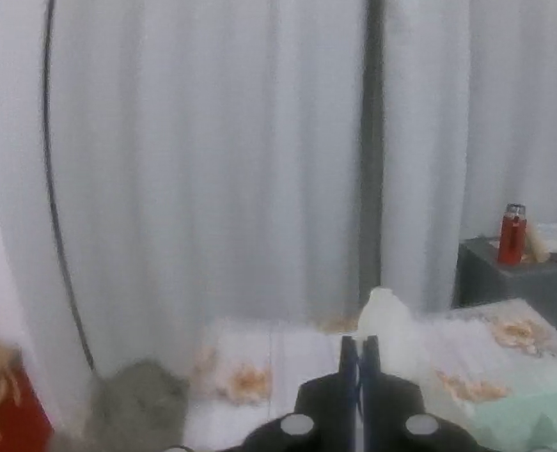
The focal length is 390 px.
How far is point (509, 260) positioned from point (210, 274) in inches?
36.93

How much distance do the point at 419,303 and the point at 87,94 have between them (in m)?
1.188

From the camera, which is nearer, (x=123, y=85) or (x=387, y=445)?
(x=387, y=445)

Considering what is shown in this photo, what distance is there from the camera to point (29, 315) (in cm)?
91.8

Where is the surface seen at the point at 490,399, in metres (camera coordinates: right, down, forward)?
(0.280, 0.239, 0.440)

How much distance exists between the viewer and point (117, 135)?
3.564ft

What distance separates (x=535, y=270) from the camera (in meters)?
1.024

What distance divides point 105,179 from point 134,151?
0.421 feet

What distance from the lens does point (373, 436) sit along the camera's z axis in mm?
70

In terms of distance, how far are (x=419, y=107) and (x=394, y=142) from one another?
0.118 metres

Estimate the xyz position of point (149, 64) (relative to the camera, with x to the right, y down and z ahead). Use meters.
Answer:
(-0.391, -0.463, 1.039)

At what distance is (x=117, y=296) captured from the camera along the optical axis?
1.213m

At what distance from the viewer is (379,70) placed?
39.61 inches

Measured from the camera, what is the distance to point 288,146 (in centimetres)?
108.1

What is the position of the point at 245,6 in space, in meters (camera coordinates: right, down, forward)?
(-0.120, -0.621, 0.999)

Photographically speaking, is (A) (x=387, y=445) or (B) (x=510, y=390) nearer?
(A) (x=387, y=445)

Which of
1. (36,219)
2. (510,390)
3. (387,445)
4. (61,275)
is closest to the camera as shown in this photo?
(387,445)

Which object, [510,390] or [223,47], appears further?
[223,47]

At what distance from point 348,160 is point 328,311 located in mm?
473

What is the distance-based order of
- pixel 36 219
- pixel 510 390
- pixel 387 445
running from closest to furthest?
pixel 387 445, pixel 510 390, pixel 36 219

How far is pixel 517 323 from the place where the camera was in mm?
628

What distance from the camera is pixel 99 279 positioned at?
1.191m

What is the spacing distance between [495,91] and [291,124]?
2.327ft
